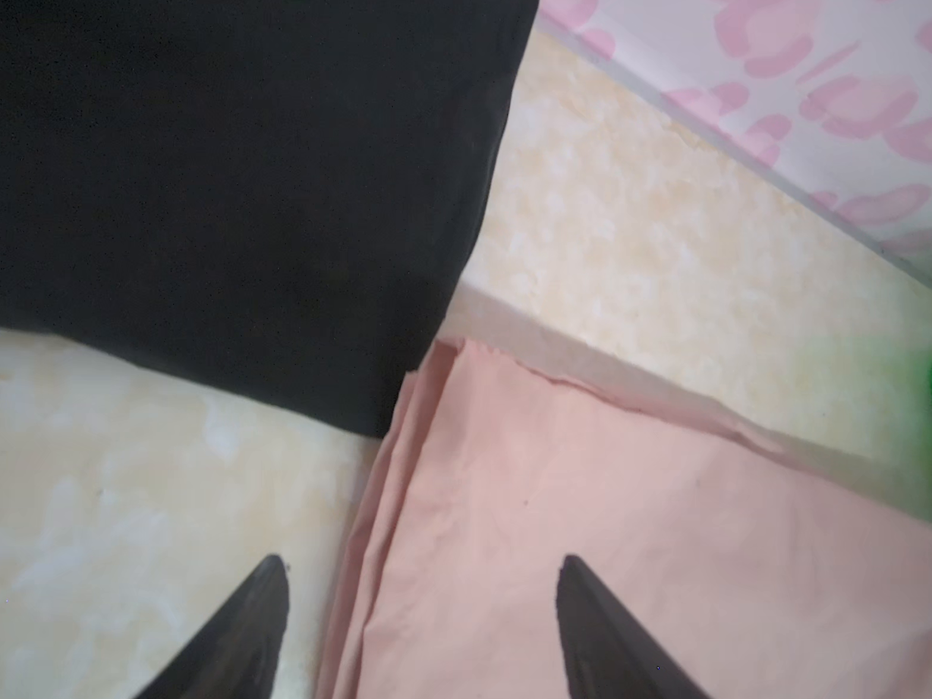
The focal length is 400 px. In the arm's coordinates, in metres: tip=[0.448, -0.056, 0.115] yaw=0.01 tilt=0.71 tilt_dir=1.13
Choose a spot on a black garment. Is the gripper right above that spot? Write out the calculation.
Black garment: at (182, 181)
Spot straight below the gripper: (340, 499)
Gap right in the picture ≈ -0.070 m
Gap up in the picture ≈ 0.120 m
Picture right, in the arm's axes = (cos(yaw), sin(yaw)) = (cos(0.01), sin(0.01)) = (1.000, 0.010)
Picture up, in the arm's axes = (-sin(yaw), cos(yaw)) = (-0.010, 1.000)
Move = gap right × picture right + gap up × picture up = -0.070 × (1.000, 0.010) + 0.120 × (-0.010, 1.000) = (-0.071, 0.119) m
New position = tip + move = (0.448, -0.056) + (-0.071, 0.119) = (0.377, 0.063) m
Length of the move = √((-0.071)² + 0.119²) = 0.139 m
Lined up (within 0.02 m)? 0.139 ≥ 0.02, so no
